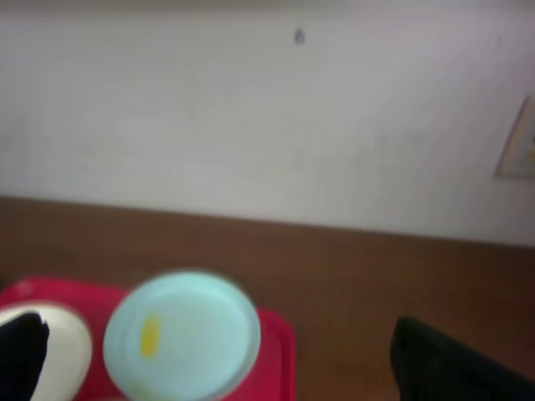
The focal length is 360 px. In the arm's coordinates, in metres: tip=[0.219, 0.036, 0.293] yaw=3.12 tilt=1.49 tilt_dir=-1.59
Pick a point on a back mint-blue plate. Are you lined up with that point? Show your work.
Back mint-blue plate: at (183, 333)
Spot straight below the gripper: below the picture
Gap right in the picture ≈ -0.046 m
Gap up in the picture ≈ 0.248 m
Picture right, in the arm's axes = (cos(yaw), sin(yaw)) = (cos(3.12), sin(3.12)) = (-1.000, 0.022)
Picture up, in the arm's axes = (-sin(yaw), cos(yaw)) = (-0.022, -1.000)
Move = gap right · picture right + gap up · picture up = -0.046 · (-1.000, 0.022) + 0.248 · (-0.022, -1.000) = (0.041, -0.249) m
Target = tip + move = (0.219, 0.036) + (0.041, -0.249) = (0.260, -0.213) m
Distance to move = √(0.041² + (-0.249)²) = 0.252 m
Lined up (within 0.02 m)? 0.252 ≥ 0.02, so no
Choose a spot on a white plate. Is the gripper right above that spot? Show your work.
White plate: at (69, 345)
Spot straight below the gripper: below the picture
Gap right in the picture ≈ -0.185 m
Gap up in the picture ≈ 0.230 m
Picture right, in the arm's axes = (cos(yaw), sin(yaw)) = (cos(3.12), sin(3.12)) = (-1.000, 0.022)
Picture up, in the arm's axes = (-sin(yaw), cos(yaw)) = (-0.022, -1.000)
Move = gap right · picture right + gap up · picture up = -0.185 · (-1.000, 0.022) + 0.230 · (-0.022, -1.000) = (0.180, -0.234) m
Target = tip + move = (0.219, 0.036) + (0.180, -0.234) = (0.399, -0.198) m
Distance to move = √(0.180² + (-0.234)²) = 0.295 m
Lined up (within 0.02 m)? 0.295 ≥ 0.02, so no
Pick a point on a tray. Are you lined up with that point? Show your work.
Tray: at (278, 345)
Spot straight below the gripper: below the picture
Gap right in the picture ≈ 0.072 m
Gap up in the picture ≈ 0.238 m
Picture right, in the arm's axes = (cos(yaw), sin(yaw)) = (cos(3.12), sin(3.12)) = (-1.000, 0.022)
Picture up, in the arm's axes = (-sin(yaw), cos(yaw)) = (-0.022, -1.000)
Move = gap right · picture right + gap up · picture up = 0.072 · (-1.000, 0.022) + 0.238 · (-0.022, -1.000) = (-0.077, -0.236) m
Target = tip + move = (0.219, 0.036) + (-0.077, -0.236) = (0.142, -0.200) m
Distance to move = √((-0.077)² + (-0.236)²) = 0.248 m
Lined up (within 0.02 m)? 0.248 ≥ 0.02, so no
